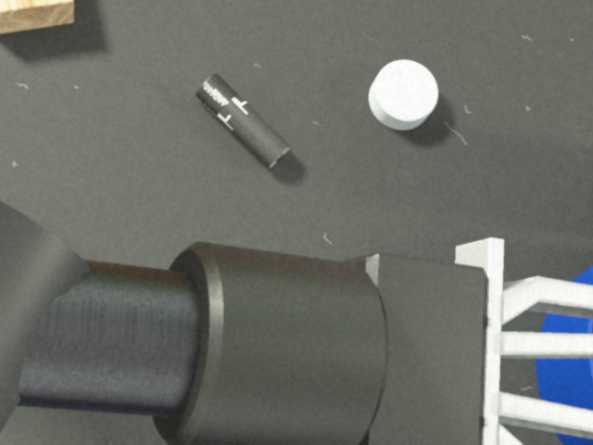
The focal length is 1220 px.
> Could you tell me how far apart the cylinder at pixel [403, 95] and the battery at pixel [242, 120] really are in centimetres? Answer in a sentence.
The 3D distance between the cylinder at pixel [403, 95] and the battery at pixel [242, 120] comes to 11.4 cm.
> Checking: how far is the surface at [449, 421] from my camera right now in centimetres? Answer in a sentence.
Along the camera's viewing axis, the surface at [449, 421] is 40.3 cm out.
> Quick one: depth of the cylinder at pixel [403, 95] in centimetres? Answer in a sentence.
Seen from the camera, the cylinder at pixel [403, 95] lies at a depth of 83.4 cm.
